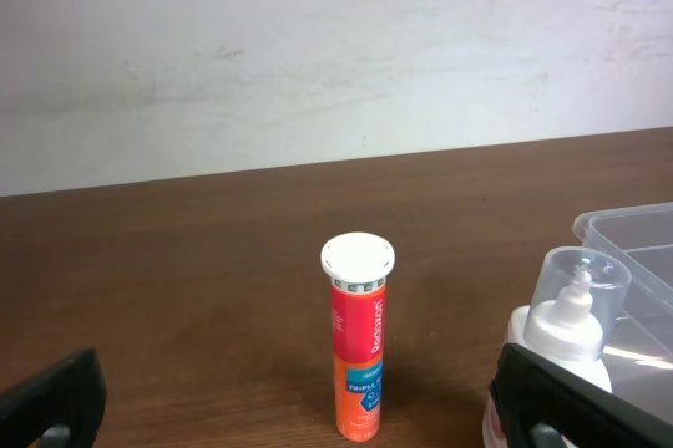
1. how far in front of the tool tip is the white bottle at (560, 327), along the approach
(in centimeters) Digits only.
7.6
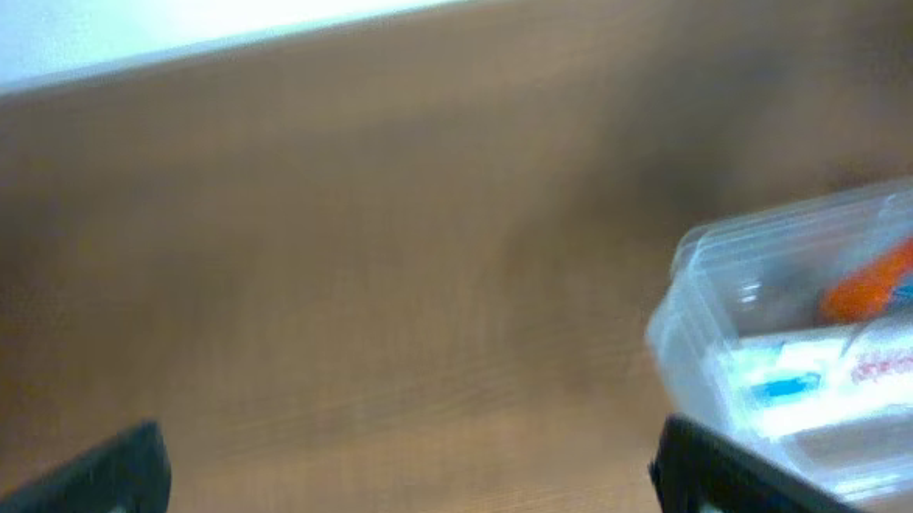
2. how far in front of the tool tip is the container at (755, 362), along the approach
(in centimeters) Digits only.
18.6
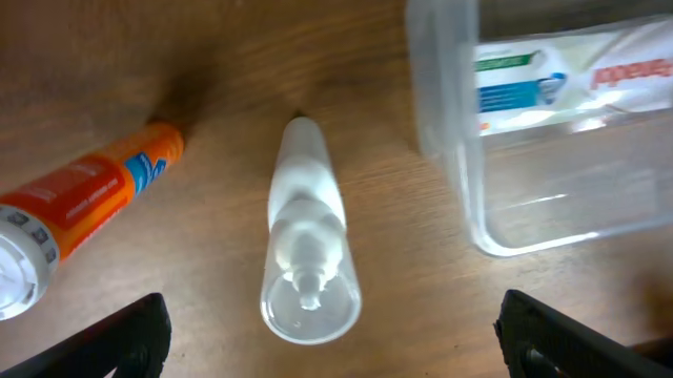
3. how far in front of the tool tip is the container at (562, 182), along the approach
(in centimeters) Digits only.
16.0
